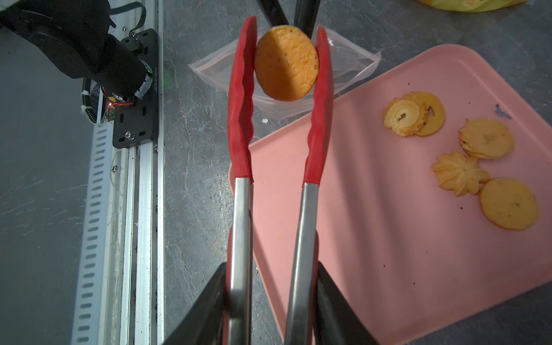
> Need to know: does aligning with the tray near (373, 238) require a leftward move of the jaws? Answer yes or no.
No
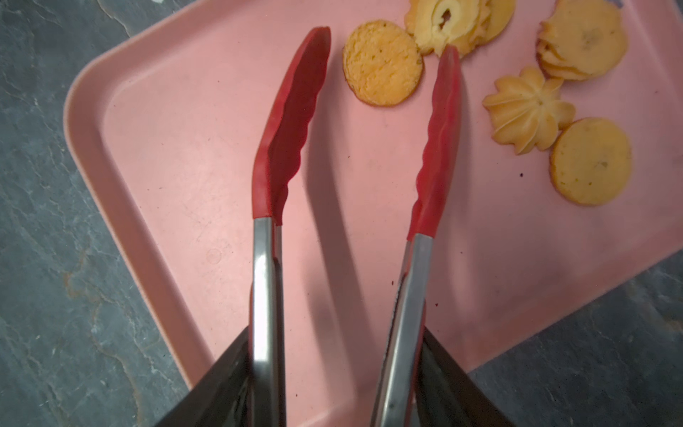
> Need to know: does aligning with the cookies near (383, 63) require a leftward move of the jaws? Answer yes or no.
No
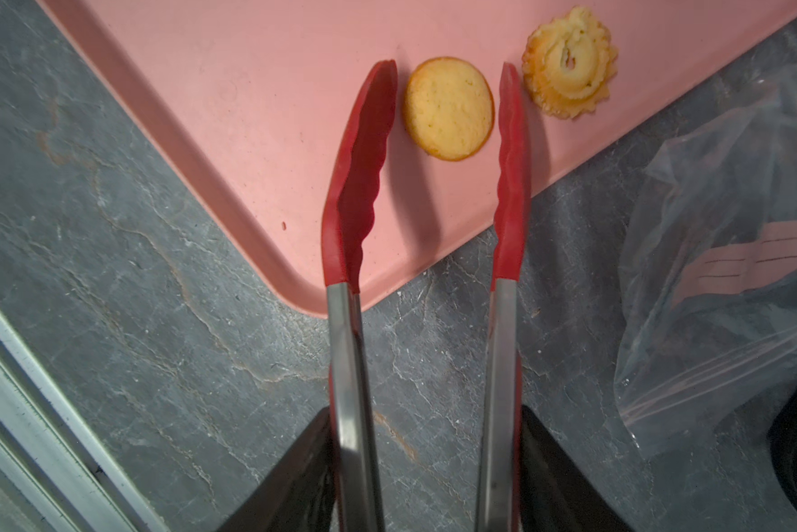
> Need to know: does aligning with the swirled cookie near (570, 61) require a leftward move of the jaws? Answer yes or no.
No
